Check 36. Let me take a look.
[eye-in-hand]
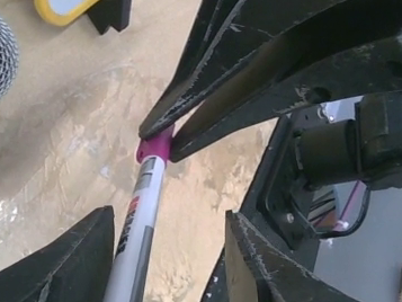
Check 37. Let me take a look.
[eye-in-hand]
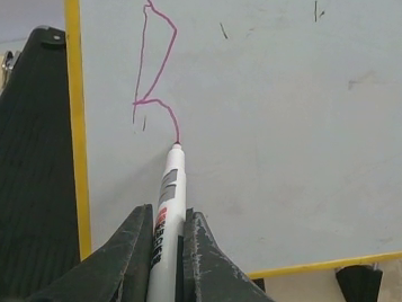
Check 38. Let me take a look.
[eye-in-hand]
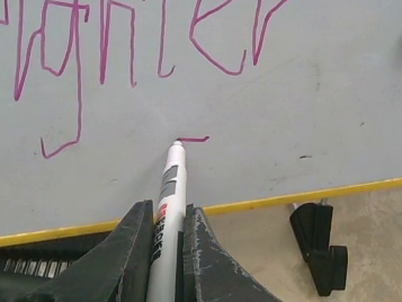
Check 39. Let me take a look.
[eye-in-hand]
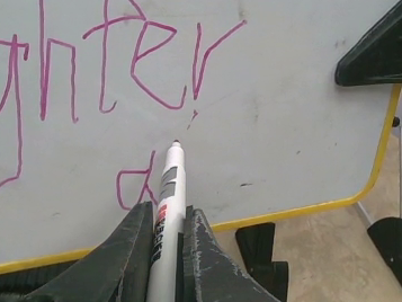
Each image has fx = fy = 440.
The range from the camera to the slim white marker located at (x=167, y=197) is 150 millimeters.
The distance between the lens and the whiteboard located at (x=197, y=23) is 192 millimeters.
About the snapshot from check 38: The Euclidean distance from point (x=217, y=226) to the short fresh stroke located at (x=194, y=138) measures 145 millimeters.
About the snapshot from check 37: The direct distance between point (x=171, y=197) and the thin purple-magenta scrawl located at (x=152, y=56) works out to 61 millimeters.
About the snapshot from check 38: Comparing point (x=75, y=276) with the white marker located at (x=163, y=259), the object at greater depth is the white marker located at (x=163, y=259).
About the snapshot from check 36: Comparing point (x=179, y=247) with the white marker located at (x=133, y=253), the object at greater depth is point (x=179, y=247).
